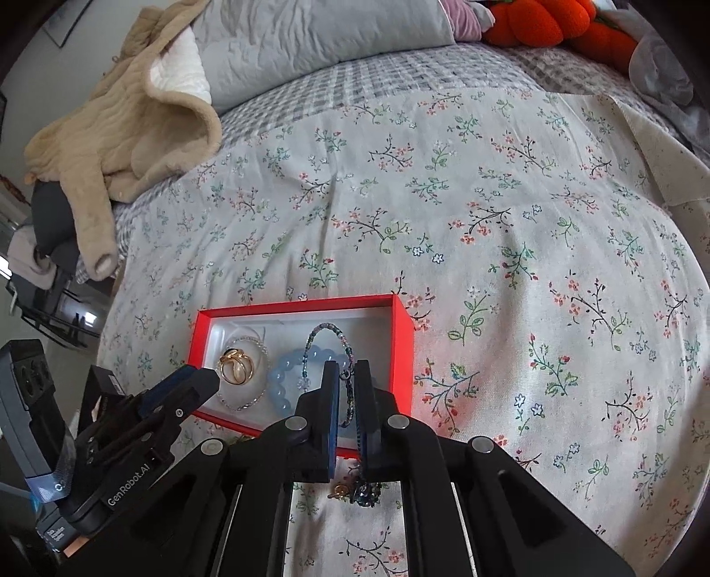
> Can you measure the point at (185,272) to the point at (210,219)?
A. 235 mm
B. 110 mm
B
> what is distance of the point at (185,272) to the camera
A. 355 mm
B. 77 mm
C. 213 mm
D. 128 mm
A
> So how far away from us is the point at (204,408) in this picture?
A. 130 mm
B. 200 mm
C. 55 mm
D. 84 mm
B
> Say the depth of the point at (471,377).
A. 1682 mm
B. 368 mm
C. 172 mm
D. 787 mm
C
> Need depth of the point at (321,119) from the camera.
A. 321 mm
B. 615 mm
A
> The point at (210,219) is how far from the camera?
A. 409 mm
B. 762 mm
A
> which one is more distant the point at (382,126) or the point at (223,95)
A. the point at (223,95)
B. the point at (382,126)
A
